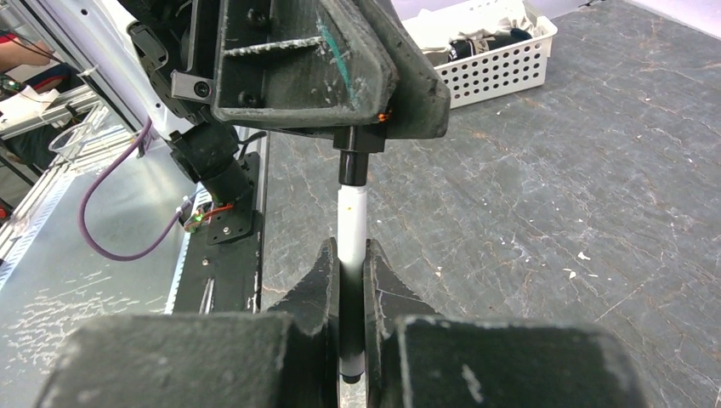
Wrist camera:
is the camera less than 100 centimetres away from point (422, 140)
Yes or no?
Yes.

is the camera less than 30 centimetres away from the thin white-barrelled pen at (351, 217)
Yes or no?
Yes.

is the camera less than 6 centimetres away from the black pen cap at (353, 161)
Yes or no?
No.

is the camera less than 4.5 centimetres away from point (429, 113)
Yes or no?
No.

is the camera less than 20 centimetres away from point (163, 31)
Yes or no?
No.

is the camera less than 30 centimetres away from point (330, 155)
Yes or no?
No.

